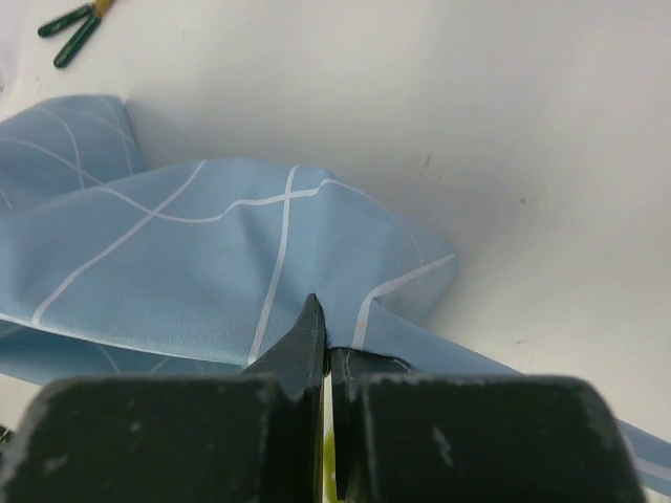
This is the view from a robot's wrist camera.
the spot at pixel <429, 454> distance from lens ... 1.2 inches
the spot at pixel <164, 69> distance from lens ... 18.2 inches
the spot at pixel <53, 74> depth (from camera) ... 19.8 inches
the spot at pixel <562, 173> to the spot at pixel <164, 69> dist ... 17.0 inches
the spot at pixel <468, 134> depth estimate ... 14.9 inches
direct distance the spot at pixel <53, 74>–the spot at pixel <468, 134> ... 19.8 inches
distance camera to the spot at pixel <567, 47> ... 14.0 inches
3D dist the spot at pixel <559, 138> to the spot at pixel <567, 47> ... 3.1 inches
